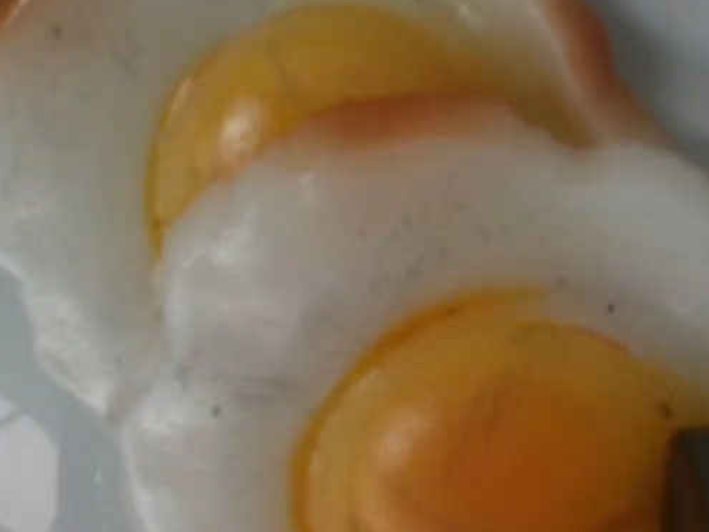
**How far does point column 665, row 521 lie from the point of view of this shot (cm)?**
I'd estimate 11.9 centimeters.

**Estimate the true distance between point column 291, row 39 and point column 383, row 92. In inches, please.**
Roughly 0.4 inches.

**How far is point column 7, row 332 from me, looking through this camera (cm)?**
The depth is 15.3 centimeters.

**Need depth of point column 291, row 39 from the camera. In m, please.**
Maybe 0.127 meters.

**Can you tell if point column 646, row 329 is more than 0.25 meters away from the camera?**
No.

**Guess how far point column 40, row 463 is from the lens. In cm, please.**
I'd estimate 15.8 centimeters.

